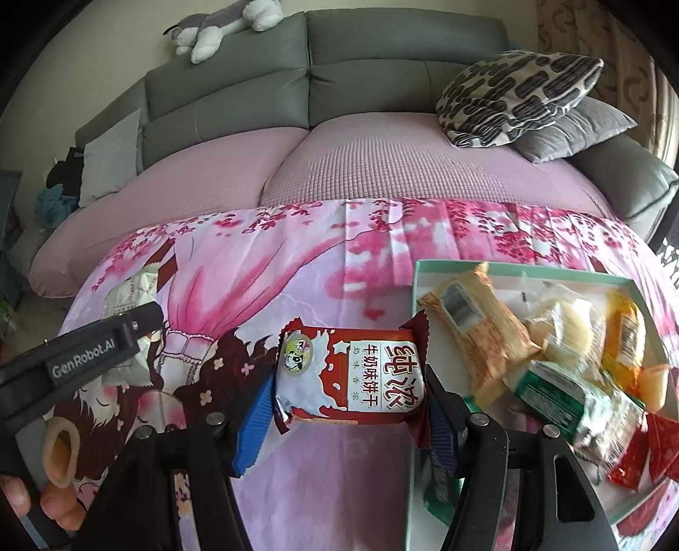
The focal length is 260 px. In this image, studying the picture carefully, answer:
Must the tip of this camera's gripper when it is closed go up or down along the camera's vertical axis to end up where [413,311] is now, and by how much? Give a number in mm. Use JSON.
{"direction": "up", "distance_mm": 28}

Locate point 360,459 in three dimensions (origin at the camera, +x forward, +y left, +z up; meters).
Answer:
(0.143, -0.011, -0.102)

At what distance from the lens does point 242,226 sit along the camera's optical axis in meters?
0.313

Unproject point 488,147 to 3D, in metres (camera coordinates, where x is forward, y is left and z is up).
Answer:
(0.389, -0.280, 0.296)

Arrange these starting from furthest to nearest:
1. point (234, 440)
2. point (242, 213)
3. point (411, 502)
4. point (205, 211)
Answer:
point (205, 211)
point (242, 213)
point (411, 502)
point (234, 440)

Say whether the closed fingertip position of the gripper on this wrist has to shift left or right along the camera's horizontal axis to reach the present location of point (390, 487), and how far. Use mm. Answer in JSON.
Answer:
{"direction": "right", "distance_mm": 27}

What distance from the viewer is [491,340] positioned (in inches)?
5.53

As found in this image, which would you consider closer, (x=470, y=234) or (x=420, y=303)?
(x=420, y=303)

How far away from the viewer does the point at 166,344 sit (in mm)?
209

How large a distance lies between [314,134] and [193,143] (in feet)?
1.704

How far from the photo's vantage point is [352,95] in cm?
65.0

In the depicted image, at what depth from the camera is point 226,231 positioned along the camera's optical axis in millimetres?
309

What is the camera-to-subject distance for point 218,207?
1.327ft

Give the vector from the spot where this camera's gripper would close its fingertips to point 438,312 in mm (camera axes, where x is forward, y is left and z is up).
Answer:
(55, -68, 27)

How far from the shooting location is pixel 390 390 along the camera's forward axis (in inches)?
3.86

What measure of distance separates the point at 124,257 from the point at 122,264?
2.2 cm

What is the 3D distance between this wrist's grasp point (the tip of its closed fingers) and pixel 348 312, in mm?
90

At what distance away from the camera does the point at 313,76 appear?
64.7 centimetres

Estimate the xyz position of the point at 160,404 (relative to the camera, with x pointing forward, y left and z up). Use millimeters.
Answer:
(172, 160, -92)

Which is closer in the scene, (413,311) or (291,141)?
(413,311)

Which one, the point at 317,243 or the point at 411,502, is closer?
the point at 411,502

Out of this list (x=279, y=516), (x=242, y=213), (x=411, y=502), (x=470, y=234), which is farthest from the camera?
(x=242, y=213)

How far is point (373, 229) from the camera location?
0.279m

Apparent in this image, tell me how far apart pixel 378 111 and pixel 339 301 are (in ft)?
2.490

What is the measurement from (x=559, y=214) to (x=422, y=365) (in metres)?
0.379

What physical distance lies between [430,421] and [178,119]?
3.894ft

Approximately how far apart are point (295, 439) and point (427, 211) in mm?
278
